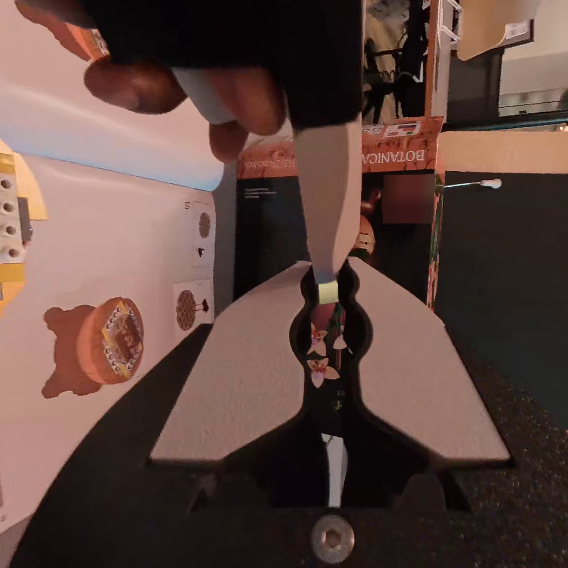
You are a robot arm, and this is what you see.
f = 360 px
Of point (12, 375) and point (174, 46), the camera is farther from point (12, 375).
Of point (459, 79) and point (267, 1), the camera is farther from point (459, 79).
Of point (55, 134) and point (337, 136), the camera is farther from point (55, 134).
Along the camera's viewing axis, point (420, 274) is 28.0 cm out.
